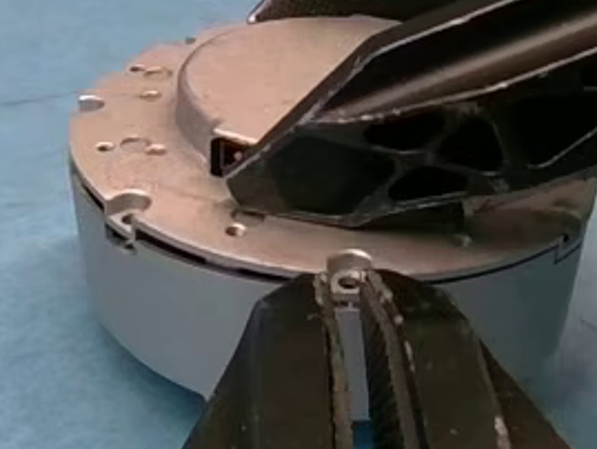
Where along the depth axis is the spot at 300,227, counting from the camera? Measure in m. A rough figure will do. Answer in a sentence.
The distance between the lens and the spot at 300,227 is 0.12m.

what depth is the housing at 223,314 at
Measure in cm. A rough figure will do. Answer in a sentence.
The depth of the housing at 223,314 is 12cm.

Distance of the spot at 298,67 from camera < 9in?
Yep

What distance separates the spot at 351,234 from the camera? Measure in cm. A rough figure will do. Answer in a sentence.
The spot at 351,234 lies at roughly 11cm from the camera.

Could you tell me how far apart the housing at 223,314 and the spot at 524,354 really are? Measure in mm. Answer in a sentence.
distance from the housing at 223,314 to the spot at 524,354 is roughly 44mm

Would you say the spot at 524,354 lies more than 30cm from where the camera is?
Nope

